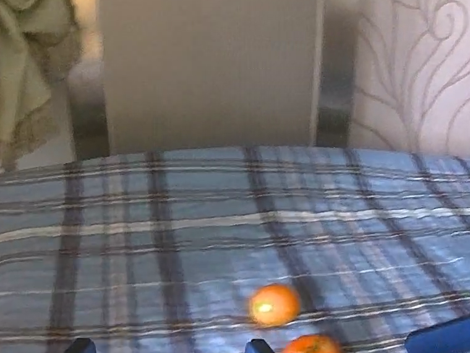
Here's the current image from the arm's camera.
the orange at (273, 303) breadth: 36 mm
the orange at (273, 303) depth from viewpoint: 313 mm
